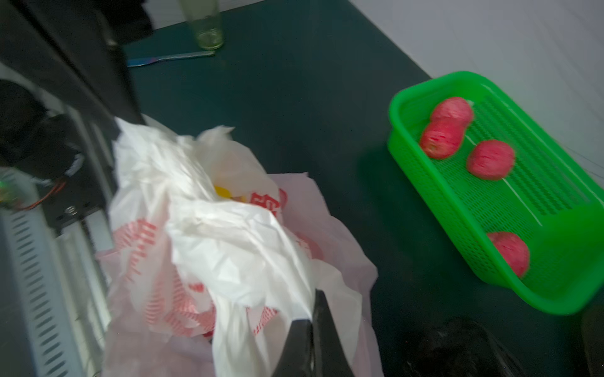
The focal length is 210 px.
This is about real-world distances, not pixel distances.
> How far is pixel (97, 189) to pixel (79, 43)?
0.35 m
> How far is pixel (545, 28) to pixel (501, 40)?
0.06 m
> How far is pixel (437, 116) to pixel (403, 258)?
0.29 m
